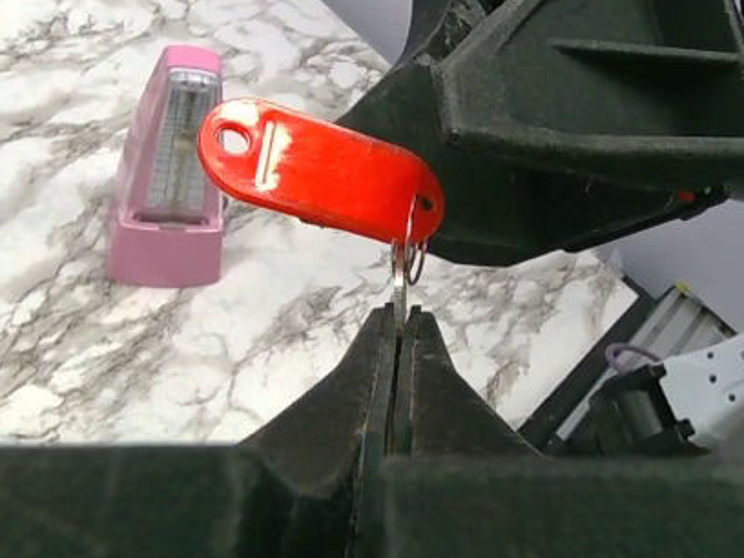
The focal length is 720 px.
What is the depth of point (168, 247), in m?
0.572
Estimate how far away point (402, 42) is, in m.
0.941
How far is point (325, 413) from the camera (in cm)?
9.1
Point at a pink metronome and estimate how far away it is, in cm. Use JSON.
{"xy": [165, 225], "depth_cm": 56.3}
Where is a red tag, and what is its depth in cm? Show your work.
Pixel: (314, 170)
Endpoints: (306, 220), (337, 127)
Size in pixels = sqrt((337 - 306)**2 + (220 - 127)**2) = 98 px
Actual size ~ 1.9 cm
Distance = focal length * actual size / size in pixels = 720 * 1.9 / 98 = 14.0 cm
